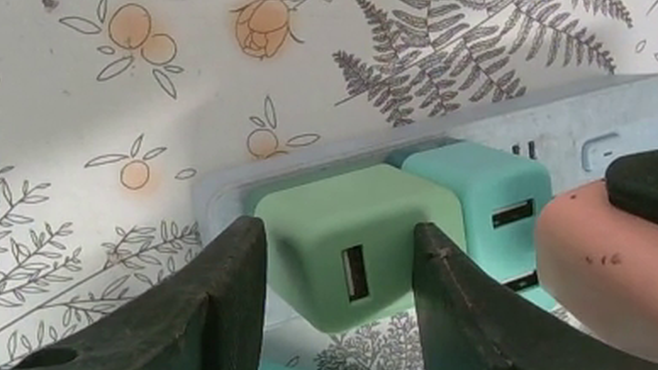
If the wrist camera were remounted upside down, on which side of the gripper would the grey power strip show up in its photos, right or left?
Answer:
left
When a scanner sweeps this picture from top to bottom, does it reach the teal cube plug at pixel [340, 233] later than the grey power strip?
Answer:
yes
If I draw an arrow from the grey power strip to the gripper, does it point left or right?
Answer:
left
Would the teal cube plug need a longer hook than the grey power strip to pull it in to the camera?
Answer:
no
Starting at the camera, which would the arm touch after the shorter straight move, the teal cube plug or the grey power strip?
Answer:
the teal cube plug
